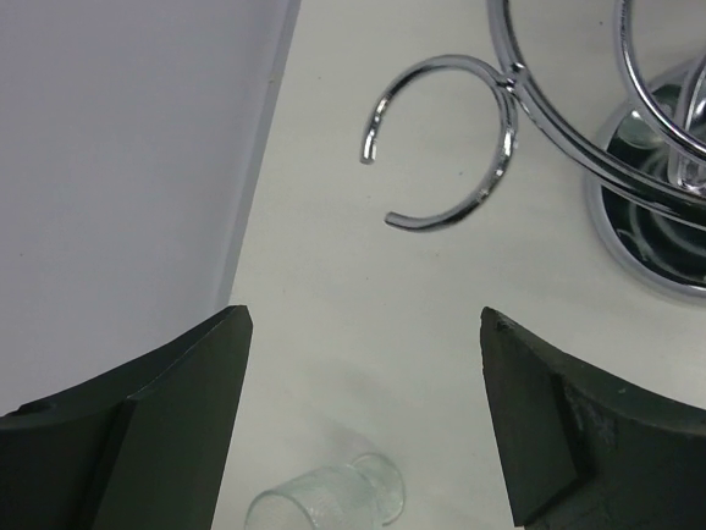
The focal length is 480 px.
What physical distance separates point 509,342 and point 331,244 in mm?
323

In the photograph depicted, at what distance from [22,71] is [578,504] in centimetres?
42.7

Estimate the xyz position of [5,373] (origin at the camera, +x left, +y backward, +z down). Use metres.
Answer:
(0.285, -0.390, 0.089)

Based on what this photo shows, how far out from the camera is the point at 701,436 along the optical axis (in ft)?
0.17

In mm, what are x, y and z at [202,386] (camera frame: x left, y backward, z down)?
(35, -109, 28)

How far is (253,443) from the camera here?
471mm

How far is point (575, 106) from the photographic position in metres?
0.32

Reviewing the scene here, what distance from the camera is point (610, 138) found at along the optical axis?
1.001 ft

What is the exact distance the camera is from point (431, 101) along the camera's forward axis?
0.38 meters

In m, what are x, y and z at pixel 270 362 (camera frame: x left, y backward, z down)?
(0.080, -0.466, 0.094)

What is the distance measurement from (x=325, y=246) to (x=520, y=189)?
17.9cm

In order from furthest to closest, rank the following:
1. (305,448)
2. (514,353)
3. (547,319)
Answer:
1. (305,448)
2. (547,319)
3. (514,353)

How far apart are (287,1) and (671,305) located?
45.8 cm

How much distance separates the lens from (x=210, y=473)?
4.58 inches

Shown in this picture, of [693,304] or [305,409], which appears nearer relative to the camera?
[693,304]

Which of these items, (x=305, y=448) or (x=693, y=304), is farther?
(x=305, y=448)

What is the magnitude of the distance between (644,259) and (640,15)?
15.9 centimetres

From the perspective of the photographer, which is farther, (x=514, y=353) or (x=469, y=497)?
(x=469, y=497)

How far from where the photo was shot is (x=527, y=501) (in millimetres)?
106

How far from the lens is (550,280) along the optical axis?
0.32m

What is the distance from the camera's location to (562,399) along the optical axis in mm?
86

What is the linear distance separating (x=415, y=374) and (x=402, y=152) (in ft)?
0.60

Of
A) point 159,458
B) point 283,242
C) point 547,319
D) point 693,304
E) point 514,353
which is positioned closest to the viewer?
point 159,458
